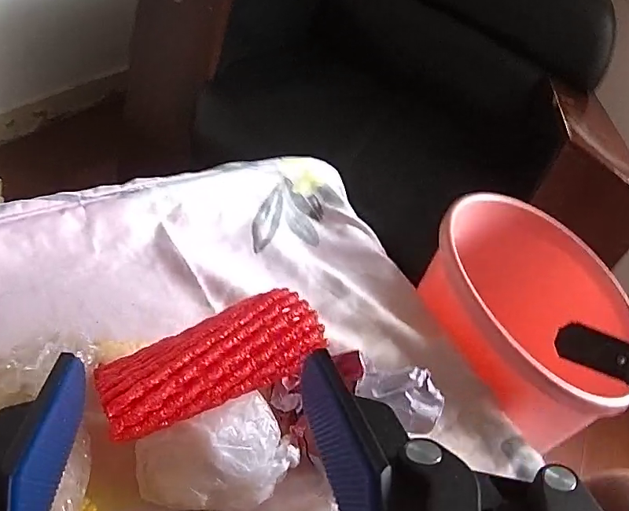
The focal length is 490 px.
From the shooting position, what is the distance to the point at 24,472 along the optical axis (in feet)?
0.210

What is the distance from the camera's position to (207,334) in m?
0.178

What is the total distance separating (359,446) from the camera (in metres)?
0.082

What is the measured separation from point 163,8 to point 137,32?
0.082 m

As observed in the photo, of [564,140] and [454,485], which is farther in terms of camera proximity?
[564,140]

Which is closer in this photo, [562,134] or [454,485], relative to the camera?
[454,485]

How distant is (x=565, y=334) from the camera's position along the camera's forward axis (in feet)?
0.715

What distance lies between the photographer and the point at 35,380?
163 millimetres

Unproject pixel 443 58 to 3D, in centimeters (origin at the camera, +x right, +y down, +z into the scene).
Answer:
(31.0, -43.1, 100.7)

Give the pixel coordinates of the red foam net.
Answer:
(208,362)

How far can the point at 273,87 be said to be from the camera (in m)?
0.817

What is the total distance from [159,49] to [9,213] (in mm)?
629

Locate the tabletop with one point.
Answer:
[11, 271]

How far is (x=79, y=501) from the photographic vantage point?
0.152 meters

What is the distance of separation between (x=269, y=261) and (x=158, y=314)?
8.7cm

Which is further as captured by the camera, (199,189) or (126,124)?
(126,124)

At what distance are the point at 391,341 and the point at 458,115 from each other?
86.5 centimetres

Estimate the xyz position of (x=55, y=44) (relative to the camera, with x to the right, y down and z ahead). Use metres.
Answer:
(-0.619, -0.533, 0.995)

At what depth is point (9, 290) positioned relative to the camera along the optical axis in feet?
0.745
